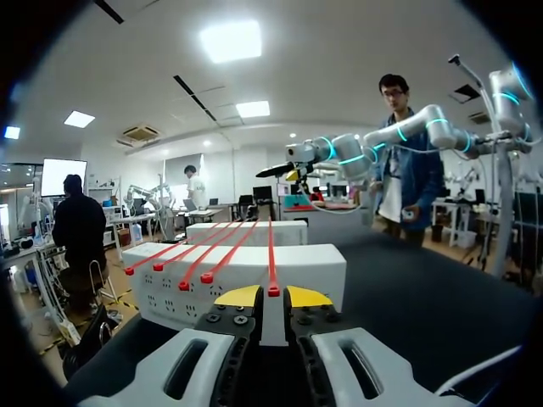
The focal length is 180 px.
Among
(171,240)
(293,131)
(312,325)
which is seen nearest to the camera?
(312,325)

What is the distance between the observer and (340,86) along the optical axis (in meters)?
2.196

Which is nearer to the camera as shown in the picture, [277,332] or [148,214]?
[277,332]

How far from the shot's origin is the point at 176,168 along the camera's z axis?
17.349 feet

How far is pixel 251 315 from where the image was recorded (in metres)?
0.072

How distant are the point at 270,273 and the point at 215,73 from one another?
8.505ft

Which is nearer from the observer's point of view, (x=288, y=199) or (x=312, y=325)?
(x=312, y=325)

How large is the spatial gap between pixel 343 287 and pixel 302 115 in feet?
12.740

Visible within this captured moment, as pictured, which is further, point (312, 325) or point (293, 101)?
point (293, 101)

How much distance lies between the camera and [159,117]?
8.502ft

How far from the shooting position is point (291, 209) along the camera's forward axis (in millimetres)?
1928

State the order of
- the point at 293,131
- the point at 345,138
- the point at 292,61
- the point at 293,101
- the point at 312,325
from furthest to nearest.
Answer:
the point at 293,131 → the point at 293,101 → the point at 292,61 → the point at 345,138 → the point at 312,325

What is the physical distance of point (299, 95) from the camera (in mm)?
2569

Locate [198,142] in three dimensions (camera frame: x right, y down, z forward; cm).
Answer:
(-204.9, -179.0, 427.1)

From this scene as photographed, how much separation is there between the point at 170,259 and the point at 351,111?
3.957 meters

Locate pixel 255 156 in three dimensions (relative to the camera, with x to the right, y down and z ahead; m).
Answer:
(-0.574, -1.551, 5.061)

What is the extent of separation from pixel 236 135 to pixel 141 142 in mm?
2573

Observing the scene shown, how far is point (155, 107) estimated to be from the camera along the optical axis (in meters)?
2.188

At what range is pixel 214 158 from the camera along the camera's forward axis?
5170 mm

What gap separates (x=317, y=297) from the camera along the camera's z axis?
0.091m

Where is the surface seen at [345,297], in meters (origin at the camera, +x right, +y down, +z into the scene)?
(0.117, 0.146, 0.258)

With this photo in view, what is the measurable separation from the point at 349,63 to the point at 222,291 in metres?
2.633

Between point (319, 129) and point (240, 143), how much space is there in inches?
85.54
